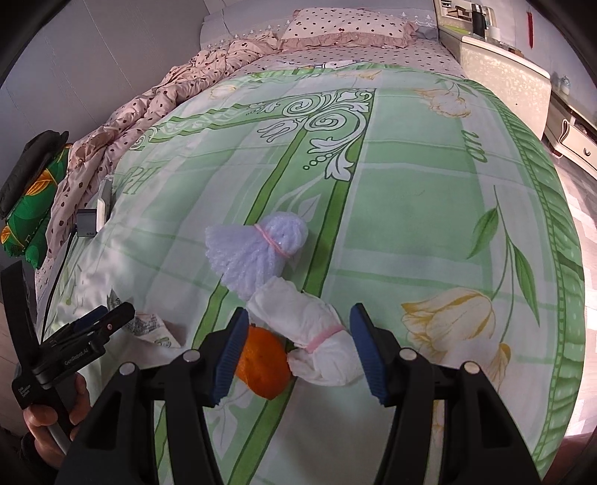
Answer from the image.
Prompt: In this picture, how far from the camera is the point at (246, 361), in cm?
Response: About 12.9 centimetres.

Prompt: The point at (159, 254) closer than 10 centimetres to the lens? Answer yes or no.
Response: No.

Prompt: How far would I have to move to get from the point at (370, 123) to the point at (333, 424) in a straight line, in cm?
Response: About 32.7 centimetres.

